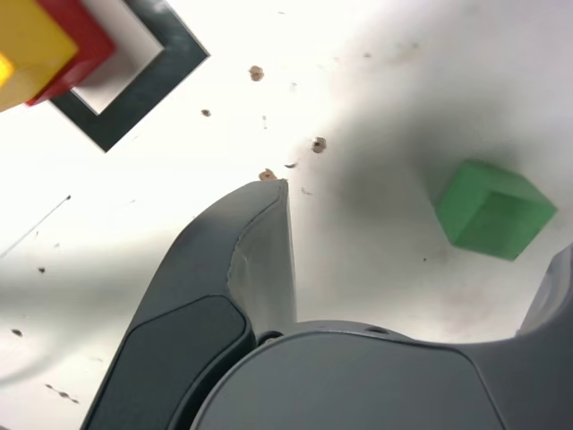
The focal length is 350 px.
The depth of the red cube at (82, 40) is 0.168 metres.
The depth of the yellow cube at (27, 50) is 0.134 metres.
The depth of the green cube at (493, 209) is 0.187 metres.
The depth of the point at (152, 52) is 0.192 metres.
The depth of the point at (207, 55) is 0.191 metres.
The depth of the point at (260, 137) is 0.215 metres.
